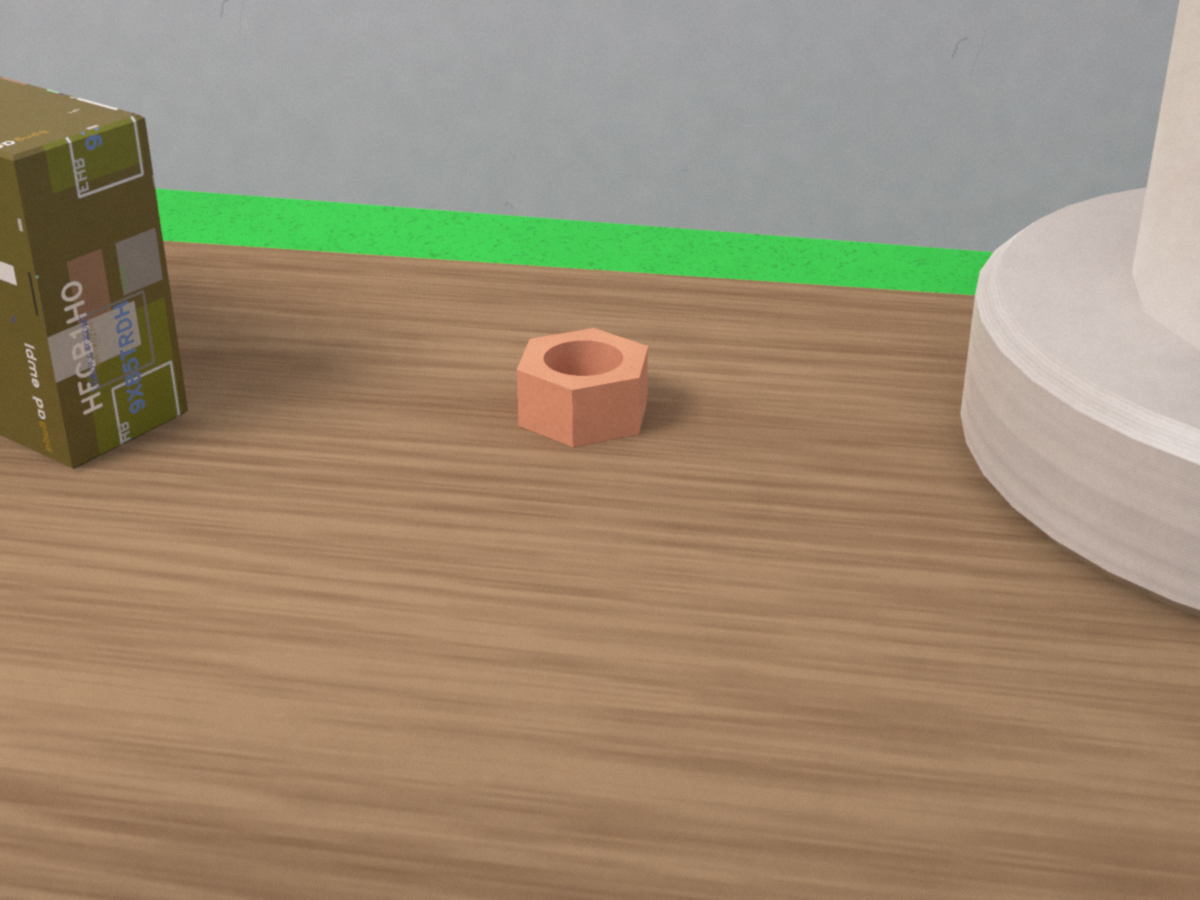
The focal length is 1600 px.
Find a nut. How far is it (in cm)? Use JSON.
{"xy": [582, 398], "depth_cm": 32.7}
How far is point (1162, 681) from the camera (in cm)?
26.4
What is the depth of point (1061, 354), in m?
0.290
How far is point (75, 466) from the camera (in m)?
0.324
